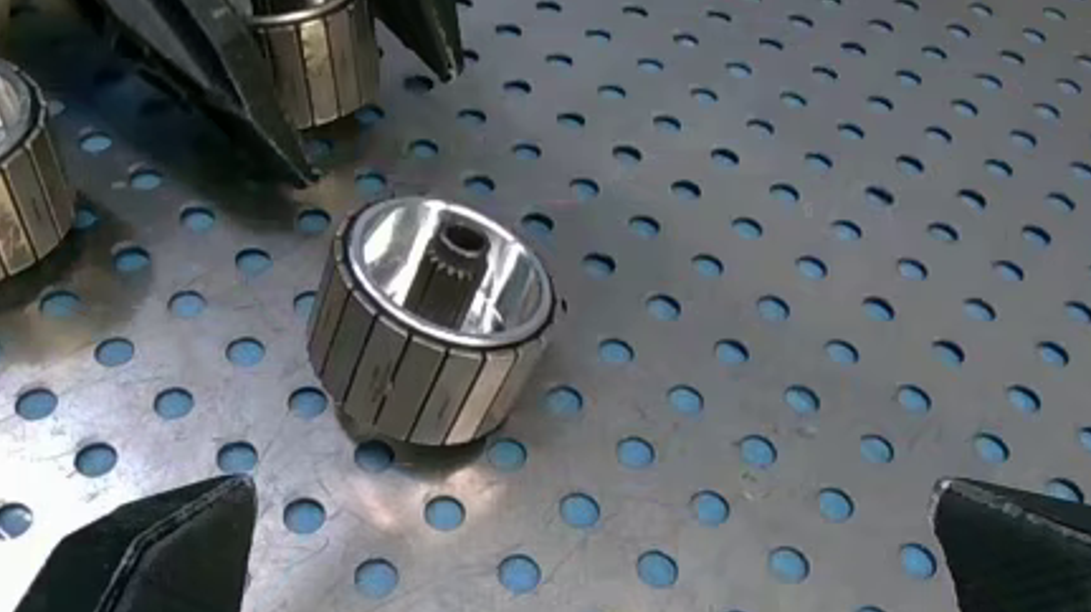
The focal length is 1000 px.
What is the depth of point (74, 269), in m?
0.174
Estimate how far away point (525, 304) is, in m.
0.147
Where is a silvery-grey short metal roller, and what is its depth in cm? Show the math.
Location: (431, 322)
Endpoints: (400, 437), (462, 205)
Span in pixels = √((462 - 400)² + (437 - 205)²) = 240 px
Real span ≈ 3.7 cm
Depth = focal length · real span / span in pixels = 1000 · 3.7 / 240 = 15.4 cm
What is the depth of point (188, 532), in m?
0.084
